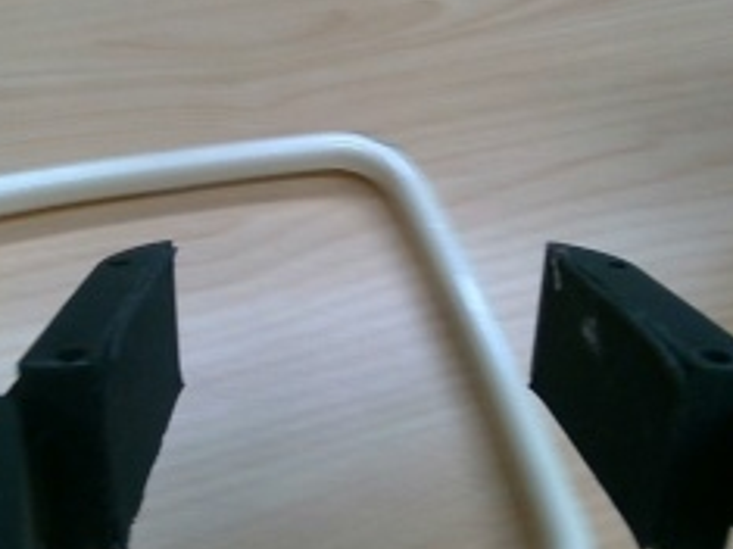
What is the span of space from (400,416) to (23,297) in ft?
0.365

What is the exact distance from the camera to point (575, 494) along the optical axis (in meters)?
0.182

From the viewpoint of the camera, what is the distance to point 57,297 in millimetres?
186

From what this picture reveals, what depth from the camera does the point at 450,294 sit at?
197 millimetres

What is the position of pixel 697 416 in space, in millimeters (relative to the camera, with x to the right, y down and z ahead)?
(34, 15, 74)

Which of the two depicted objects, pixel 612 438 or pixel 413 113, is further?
pixel 413 113

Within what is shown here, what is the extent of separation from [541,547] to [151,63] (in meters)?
0.202

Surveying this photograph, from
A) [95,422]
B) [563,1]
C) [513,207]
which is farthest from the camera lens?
[563,1]

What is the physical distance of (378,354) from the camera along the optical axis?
194 mm

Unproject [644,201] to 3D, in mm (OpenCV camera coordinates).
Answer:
(94, -25, 244)

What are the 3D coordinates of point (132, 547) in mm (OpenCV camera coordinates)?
(-55, 64, 156)

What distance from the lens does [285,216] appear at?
8.48 inches

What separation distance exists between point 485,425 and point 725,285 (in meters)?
0.099

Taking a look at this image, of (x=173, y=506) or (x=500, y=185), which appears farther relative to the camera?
(x=500, y=185)

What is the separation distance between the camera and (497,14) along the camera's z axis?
291 millimetres

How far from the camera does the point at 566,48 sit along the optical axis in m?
0.285

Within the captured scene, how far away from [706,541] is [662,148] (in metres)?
0.209

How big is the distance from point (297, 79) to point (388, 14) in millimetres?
58

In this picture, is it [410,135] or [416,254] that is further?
[410,135]

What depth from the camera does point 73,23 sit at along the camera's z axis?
248 mm

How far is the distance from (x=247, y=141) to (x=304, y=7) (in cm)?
9.1

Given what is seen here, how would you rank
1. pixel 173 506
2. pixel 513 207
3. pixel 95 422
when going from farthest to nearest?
pixel 513 207 > pixel 173 506 > pixel 95 422

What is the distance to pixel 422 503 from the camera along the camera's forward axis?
17.4 cm
